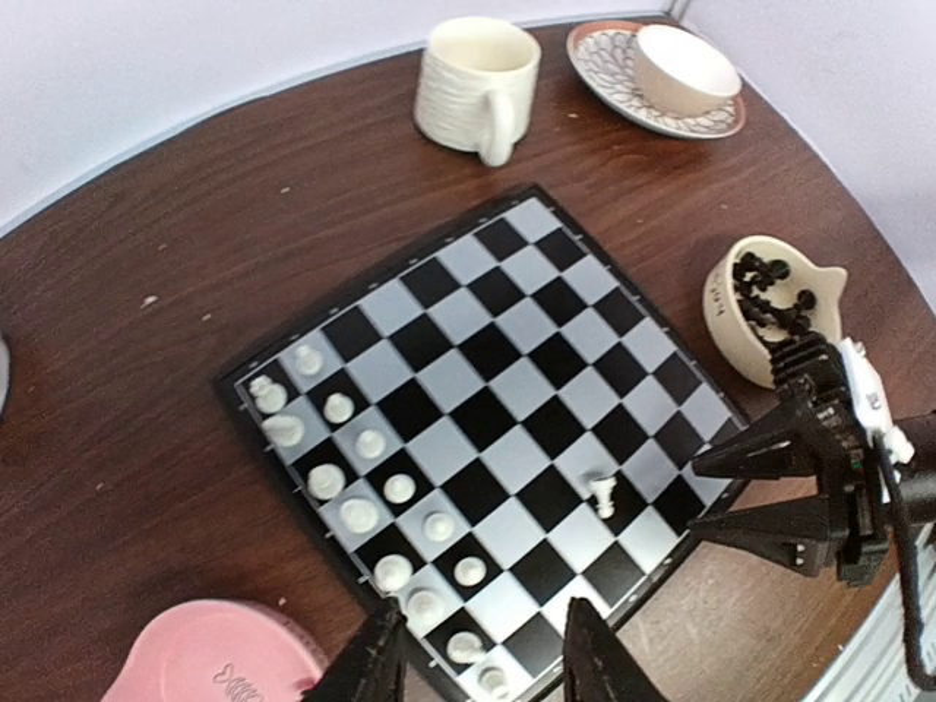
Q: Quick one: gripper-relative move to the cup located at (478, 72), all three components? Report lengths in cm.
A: That's 0.6 centimetres left, 15.2 centimetres up and 31.9 centimetres forward.
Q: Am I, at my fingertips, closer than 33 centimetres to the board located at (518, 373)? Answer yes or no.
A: yes
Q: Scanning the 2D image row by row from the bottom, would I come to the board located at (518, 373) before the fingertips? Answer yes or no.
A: No.
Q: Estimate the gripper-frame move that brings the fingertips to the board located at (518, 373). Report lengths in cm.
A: In the end effector's own frame, reaching the board located at (518, 373) takes a move of 2.0 centimetres right, 4.7 centimetres down and 22.0 centimetres forward.
